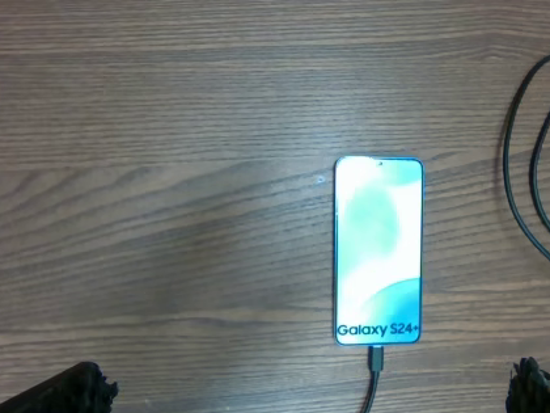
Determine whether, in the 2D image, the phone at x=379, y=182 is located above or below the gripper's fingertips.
above
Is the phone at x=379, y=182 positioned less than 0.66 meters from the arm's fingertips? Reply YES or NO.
YES
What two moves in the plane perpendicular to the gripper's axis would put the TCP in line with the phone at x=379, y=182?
0.054 meters to the right, 0.044 meters down
